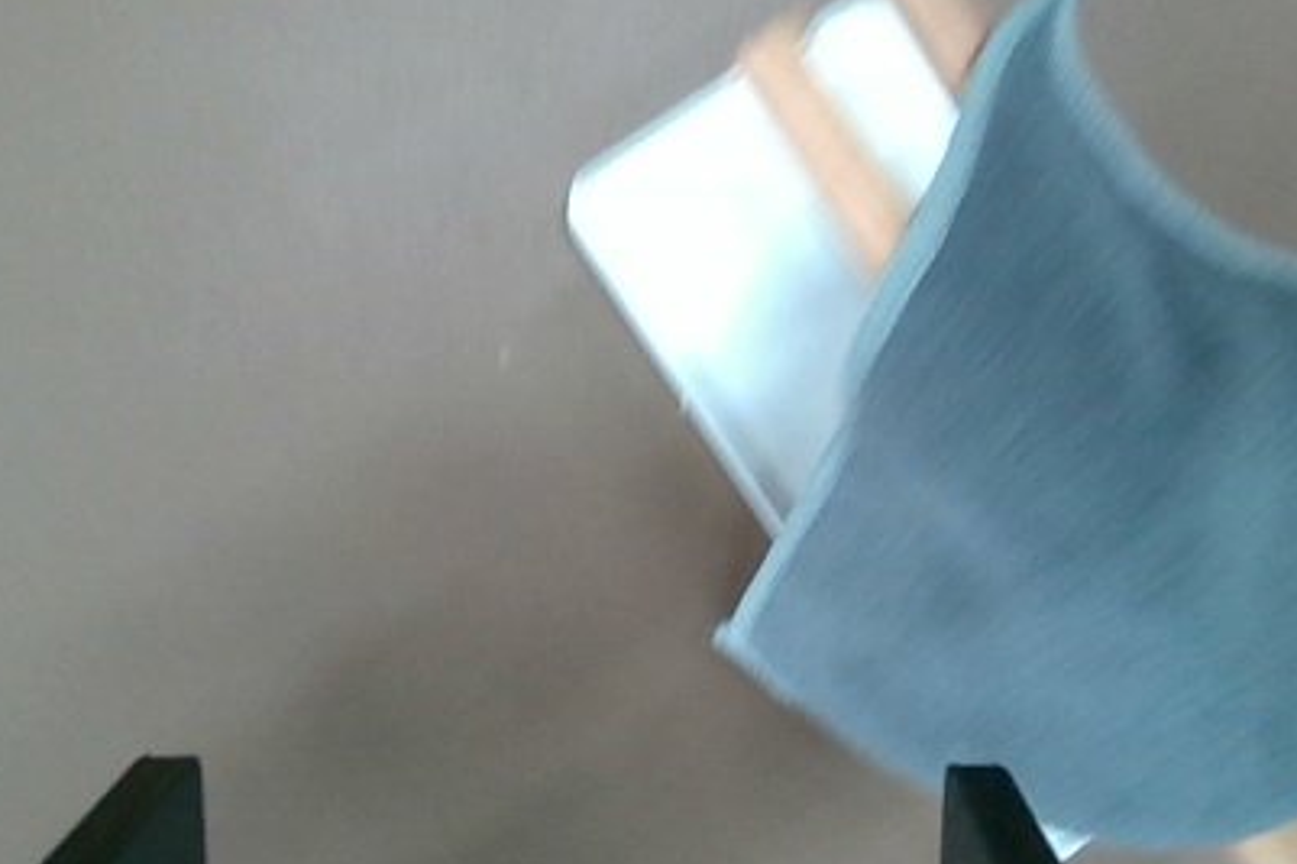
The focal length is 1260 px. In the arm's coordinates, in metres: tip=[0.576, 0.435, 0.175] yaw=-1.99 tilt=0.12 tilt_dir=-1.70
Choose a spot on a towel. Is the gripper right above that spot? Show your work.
Towel: pixel (1091, 545)
Going straight down, the gripper lands at: (549, 508)
Error right in the picture: about 0.102 m
Error up in the picture: about 0.012 m, after correcting for the viewing angle (in raw pixels, the point is below the landing spot)
Picture right, in the arm's axes = (cos(yaw), sin(yaw)) = (cos(-1.99), sin(-1.99)) = (-0.407, -0.913)
Picture up, in the arm's axes = (-sin(yaw), cos(yaw)) = (0.913, -0.407)
Move = error right * picture right + error up * picture up = 0.102 * (-0.407, -0.913) + 0.012 * (0.913, -0.407) = (-0.031, -0.098) m
Target = tip + move = (0.576, 0.435) + (-0.031, -0.098) = (0.545, 0.337) m
Distance to move = sqrt((-0.031)^2 + (-0.098)^2) = 0.103 m
Lined up (within 0.02 m)? 0.103 >= 0.02, so no
